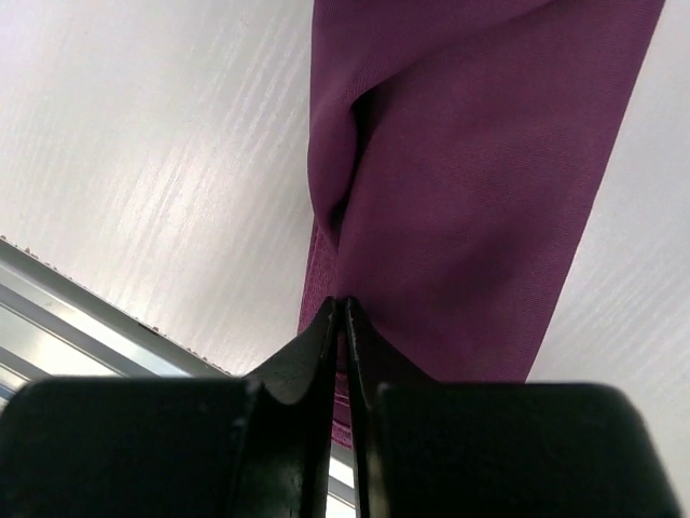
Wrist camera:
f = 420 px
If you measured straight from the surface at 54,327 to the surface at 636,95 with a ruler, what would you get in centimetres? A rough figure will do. 23 cm
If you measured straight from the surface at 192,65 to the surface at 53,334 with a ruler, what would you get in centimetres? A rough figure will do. 13 cm
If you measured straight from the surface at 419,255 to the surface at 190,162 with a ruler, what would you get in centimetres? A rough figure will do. 9 cm
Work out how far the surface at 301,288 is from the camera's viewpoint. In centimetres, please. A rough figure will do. 16 cm
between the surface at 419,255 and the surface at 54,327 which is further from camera the surface at 54,327
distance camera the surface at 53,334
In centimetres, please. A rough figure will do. 18 cm
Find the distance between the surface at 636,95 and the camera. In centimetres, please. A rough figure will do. 13 cm
